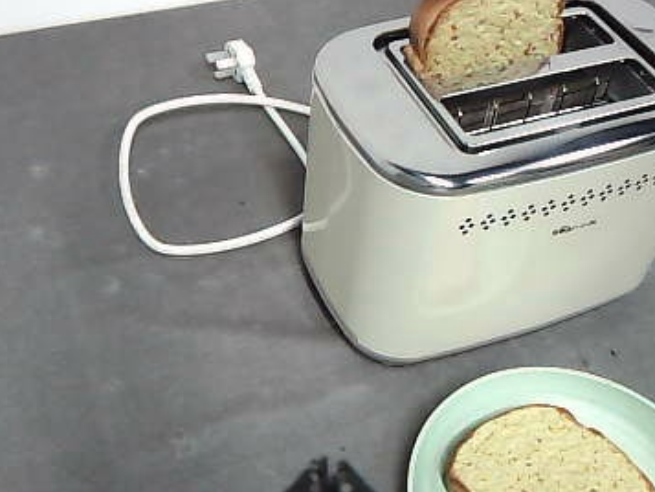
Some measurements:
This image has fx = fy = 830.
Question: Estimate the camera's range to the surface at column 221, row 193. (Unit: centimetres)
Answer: 68.9cm

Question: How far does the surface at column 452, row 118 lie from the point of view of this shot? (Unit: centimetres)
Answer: 47.7cm

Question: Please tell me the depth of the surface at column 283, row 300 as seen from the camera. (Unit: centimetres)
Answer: 61.3cm

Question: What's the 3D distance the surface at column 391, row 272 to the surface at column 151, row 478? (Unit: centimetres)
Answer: 19.5cm

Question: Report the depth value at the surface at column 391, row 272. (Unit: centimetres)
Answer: 49.9cm

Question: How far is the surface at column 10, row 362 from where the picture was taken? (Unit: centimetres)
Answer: 55.9cm

